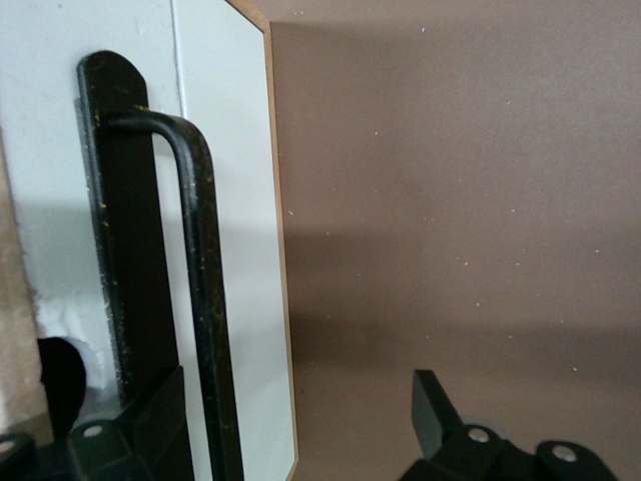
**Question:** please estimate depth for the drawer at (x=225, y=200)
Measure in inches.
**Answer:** 8.4 inches

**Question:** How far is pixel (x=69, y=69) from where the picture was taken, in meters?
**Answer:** 0.120 meters

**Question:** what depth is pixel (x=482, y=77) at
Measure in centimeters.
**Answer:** 24.2 centimeters

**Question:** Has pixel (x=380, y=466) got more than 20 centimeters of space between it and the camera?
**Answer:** yes

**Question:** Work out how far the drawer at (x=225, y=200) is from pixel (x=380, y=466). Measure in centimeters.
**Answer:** 24.3 centimeters

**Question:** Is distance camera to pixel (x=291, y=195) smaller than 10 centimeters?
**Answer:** no

